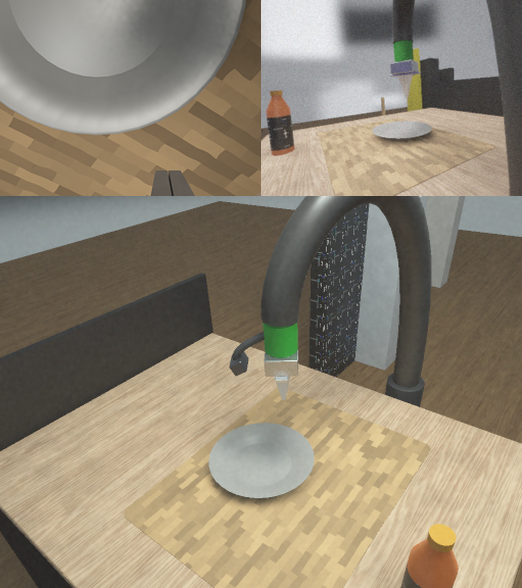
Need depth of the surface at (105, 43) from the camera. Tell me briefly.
About 213 mm.
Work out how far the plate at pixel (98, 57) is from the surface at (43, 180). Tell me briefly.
About 151 mm apart.
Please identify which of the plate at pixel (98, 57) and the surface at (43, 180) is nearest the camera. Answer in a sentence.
The plate at pixel (98, 57) is closer to the camera.
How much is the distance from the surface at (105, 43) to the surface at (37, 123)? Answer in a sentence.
I'd say 103 mm.
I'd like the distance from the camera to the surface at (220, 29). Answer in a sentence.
It's roughly 192 mm from the lens.
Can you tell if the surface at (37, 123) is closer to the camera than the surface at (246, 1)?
No.
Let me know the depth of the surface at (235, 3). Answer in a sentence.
The surface at (235, 3) sits about 181 mm away.
